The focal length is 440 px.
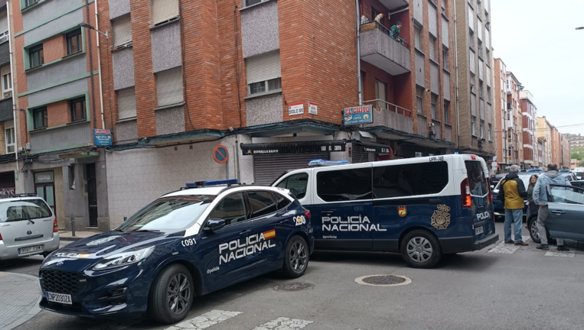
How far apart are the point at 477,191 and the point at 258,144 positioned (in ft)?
26.3

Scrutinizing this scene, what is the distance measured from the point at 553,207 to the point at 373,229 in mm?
4060

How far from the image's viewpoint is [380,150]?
16391 mm

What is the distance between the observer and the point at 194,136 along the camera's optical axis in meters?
14.7

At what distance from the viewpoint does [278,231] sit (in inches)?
280

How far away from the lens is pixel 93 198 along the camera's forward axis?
19375mm

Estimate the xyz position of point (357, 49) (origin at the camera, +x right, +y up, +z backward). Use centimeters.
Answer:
(247, 441, -1666)

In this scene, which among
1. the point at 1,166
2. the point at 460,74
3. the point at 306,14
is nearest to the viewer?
the point at 306,14

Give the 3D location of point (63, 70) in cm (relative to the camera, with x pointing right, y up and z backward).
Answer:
(-1047, 434, -2011)

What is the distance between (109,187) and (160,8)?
25.0 feet

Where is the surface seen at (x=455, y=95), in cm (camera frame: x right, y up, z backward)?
(1008, 426, -2697)

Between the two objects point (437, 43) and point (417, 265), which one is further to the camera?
point (437, 43)

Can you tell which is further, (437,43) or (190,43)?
(437,43)

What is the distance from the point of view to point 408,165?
8000mm

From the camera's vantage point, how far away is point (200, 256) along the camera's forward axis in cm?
564

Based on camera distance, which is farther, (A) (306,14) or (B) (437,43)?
(B) (437,43)

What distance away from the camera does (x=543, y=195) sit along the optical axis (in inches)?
363

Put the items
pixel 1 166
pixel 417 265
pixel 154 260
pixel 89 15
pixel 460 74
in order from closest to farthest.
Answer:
pixel 154 260
pixel 417 265
pixel 89 15
pixel 1 166
pixel 460 74

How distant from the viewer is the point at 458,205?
295 inches

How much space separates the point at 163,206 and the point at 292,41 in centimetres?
880

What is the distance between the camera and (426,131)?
21562mm

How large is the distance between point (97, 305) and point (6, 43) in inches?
926

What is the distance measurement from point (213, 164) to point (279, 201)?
804cm
